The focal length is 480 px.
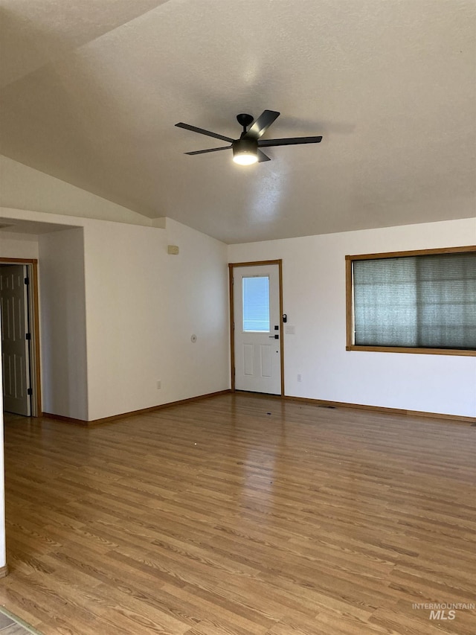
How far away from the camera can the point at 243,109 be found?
398 centimetres

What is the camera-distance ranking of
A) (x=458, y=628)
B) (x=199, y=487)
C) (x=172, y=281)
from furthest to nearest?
1. (x=172, y=281)
2. (x=199, y=487)
3. (x=458, y=628)

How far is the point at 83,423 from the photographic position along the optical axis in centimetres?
594

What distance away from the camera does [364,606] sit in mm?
2316

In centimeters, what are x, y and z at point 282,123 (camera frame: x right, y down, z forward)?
(39, -166, 412)

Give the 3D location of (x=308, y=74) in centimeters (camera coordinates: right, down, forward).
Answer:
(51, -176, 347)

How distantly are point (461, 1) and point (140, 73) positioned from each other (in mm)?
2226

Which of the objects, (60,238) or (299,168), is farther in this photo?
(60,238)

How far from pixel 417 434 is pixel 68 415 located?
13.9 feet

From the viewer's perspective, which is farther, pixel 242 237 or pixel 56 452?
pixel 242 237

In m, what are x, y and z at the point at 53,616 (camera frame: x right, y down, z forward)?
(-0.87, 1.42, 2.28)

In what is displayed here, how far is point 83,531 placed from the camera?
313 cm

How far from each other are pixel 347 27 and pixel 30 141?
3532 mm

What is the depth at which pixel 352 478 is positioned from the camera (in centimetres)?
402

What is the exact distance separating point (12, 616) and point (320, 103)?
386cm

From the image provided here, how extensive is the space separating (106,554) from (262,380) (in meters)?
4.99

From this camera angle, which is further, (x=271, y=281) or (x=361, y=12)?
(x=271, y=281)

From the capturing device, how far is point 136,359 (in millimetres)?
6449

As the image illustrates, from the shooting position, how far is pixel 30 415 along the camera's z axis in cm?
655

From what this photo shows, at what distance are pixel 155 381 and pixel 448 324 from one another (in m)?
3.93

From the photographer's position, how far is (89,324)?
589cm

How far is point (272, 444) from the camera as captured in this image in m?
5.06

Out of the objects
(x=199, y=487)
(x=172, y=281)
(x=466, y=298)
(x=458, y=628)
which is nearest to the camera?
(x=458, y=628)
